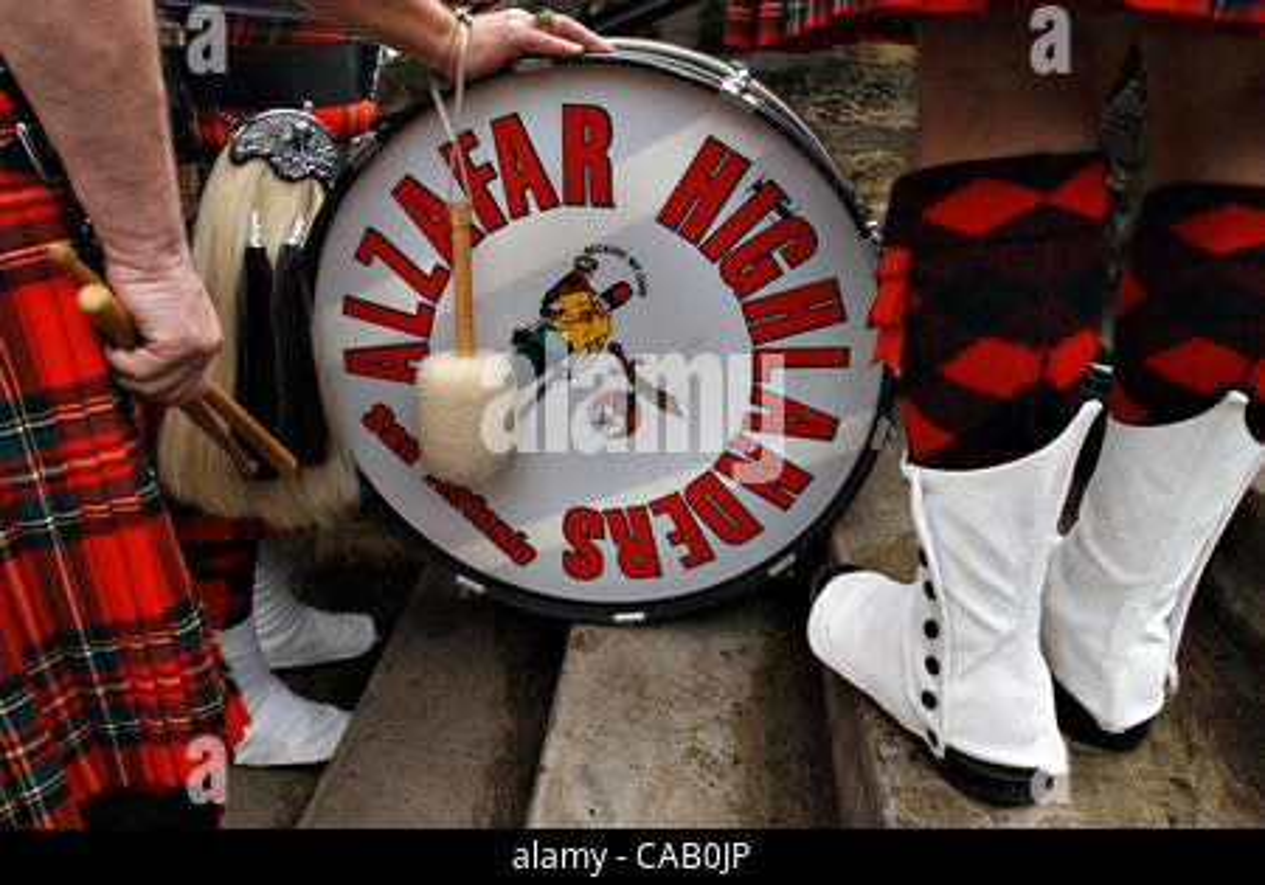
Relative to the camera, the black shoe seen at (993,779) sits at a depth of 86 centimetres.
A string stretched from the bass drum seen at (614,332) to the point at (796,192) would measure 23 centimetres.
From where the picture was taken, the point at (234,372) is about 112 centimetres away.
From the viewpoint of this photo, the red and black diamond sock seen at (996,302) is 77 centimetres away.
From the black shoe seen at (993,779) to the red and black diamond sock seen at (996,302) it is 38 centimetres.
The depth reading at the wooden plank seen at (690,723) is 109 centimetres.
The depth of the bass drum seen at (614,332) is 112 centimetres.
